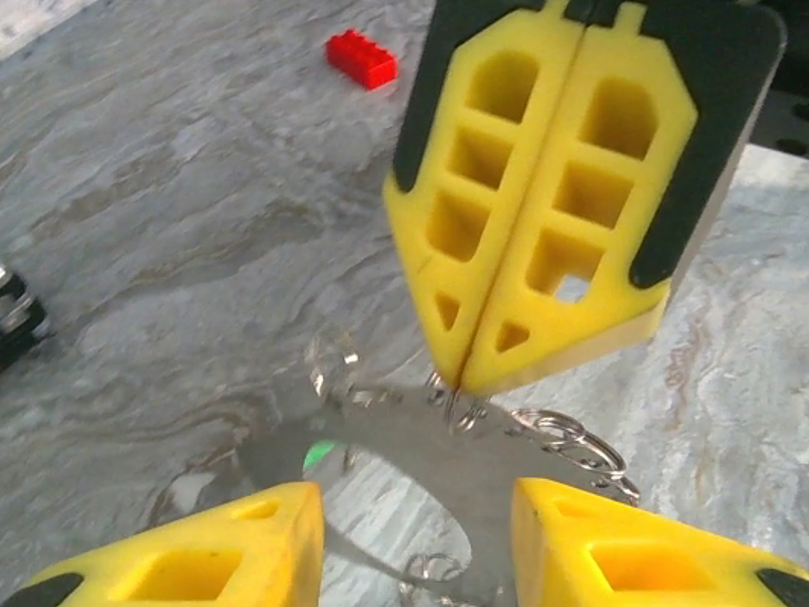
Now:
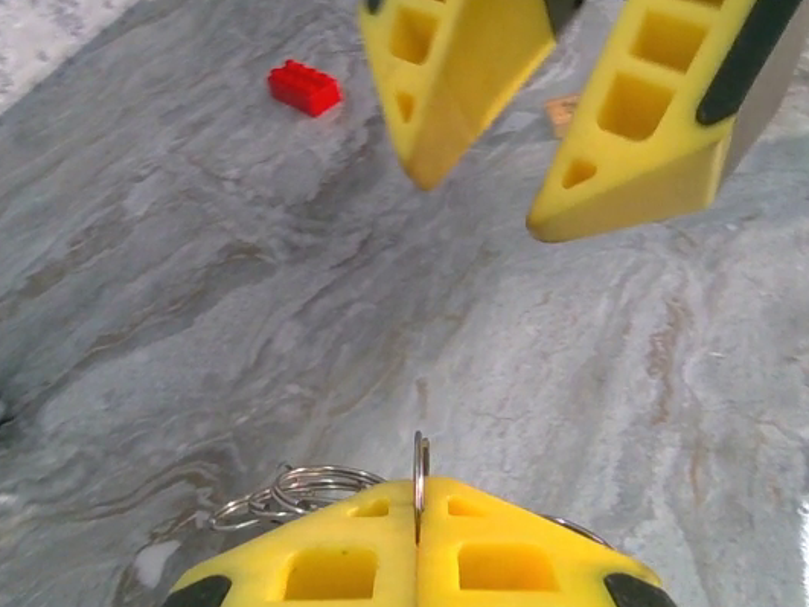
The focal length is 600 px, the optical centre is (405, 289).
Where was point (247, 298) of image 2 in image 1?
[292, 255]
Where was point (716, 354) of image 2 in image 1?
[729, 376]
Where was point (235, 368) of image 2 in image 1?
[277, 320]
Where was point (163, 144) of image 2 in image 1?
[215, 90]
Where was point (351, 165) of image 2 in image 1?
hidden
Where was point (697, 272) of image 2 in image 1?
[720, 298]
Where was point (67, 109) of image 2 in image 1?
[117, 38]
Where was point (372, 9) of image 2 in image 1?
moved
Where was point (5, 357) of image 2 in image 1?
[46, 275]
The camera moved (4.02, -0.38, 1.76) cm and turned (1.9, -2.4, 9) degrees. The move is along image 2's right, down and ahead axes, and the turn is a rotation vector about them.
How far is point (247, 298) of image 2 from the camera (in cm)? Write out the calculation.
Match in image 1: (292, 255)
Lens distortion: small
Corrected for the turn = (292, 255) rotated by (-1.9, 2.4, -9) degrees = (315, 291)
Shift in x = 315 - 247 = 68 px
Pixels from centre = 315 - 405 = -90 px
Depth = (focal length * move right - pixels from centre * move ahead) / shift = (600 * 4.02 - (-90) * 1.76) / 68 = (2412 - (-158.4)) / 68 = 2570.4 / 68 = 37.8 cm
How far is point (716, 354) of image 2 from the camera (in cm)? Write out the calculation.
Match in image 1: (729, 376)
Lens distortion: small
Corrected for the turn = (729, 376) rotated by (-1.9, 2.4, -9) degrees = (775, 343)
Shift in x = 775 - 716 = 59 px
Pixels from centre = 775 - 405 = 370 px
Depth = (focal length * move right - pixels from centre * move ahead) / shift = (600 * 4.02 - 370 * 1.76) / 59 = (2412 - 651.2) / 59 = 1760.8 / 59 = 29.8 cm
